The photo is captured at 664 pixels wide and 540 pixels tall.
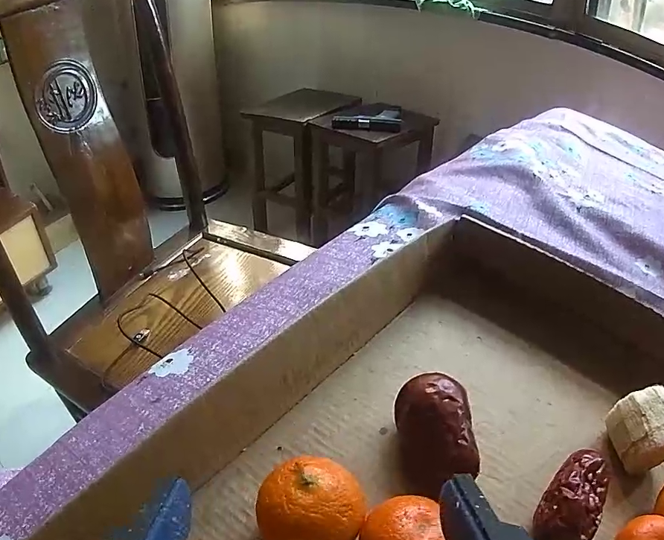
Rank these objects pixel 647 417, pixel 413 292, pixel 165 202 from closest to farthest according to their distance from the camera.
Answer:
1. pixel 647 417
2. pixel 413 292
3. pixel 165 202

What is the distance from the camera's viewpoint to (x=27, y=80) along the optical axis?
46.4 cm

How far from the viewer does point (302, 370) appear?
7.56 inches

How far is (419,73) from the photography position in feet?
4.633

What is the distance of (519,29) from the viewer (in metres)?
1.142

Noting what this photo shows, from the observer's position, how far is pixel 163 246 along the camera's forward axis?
0.774m

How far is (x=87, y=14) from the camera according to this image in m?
1.406

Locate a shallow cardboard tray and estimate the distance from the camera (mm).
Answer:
(318, 343), 197 mm

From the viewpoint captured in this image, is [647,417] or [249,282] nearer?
[647,417]

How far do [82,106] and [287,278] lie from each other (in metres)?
0.485

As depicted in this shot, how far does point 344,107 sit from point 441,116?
322 mm

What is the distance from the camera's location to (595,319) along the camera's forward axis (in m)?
0.230

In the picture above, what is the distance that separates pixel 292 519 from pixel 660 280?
340 mm

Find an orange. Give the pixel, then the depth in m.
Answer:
[310,509], 0.125 m

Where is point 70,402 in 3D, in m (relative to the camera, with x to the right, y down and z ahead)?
(-0.366, 0.170, 0.542)

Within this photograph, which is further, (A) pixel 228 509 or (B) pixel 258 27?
(B) pixel 258 27

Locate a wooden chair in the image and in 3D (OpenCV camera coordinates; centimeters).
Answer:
(80, 156), at (-33.9, -17.2, 55.1)

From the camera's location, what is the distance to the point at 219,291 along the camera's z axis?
2.211ft

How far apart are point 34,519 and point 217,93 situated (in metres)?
1.868

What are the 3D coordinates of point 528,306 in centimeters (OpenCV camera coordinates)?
(11.6, 1.8, 25.3)
